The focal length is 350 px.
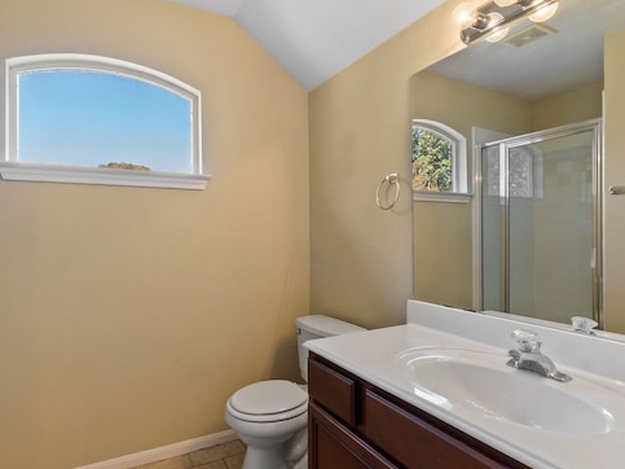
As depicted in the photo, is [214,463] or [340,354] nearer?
[340,354]

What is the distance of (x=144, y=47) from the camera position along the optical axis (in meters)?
1.85

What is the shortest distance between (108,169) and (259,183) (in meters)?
0.86

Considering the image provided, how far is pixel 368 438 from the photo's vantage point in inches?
40.9

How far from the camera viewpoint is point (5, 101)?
1.53 metres

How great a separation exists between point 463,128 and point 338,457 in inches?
52.3

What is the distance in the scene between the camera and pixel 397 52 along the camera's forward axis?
1.72m

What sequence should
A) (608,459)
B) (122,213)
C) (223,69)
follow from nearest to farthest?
(608,459) < (122,213) < (223,69)

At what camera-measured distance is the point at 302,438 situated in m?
1.79

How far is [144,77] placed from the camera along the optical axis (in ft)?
6.28

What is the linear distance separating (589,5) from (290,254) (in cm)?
172

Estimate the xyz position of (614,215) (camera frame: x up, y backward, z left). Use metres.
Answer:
(0.05, -1.10, -0.85)

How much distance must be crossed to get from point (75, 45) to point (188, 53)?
0.57m

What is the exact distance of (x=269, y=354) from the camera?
2229 millimetres

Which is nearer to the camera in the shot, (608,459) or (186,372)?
(608,459)

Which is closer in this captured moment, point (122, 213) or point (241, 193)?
point (122, 213)

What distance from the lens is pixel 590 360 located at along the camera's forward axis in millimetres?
1088

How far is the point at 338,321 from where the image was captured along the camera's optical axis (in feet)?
6.75

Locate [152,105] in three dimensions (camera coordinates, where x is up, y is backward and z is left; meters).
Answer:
(0.74, -1.95, 0.94)

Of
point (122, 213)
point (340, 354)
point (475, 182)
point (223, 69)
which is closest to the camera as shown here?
point (340, 354)

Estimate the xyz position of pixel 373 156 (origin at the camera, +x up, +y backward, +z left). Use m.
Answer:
(0.40, -1.87, -0.30)

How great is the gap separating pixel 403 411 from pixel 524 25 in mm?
1322

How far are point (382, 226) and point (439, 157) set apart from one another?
41 cm
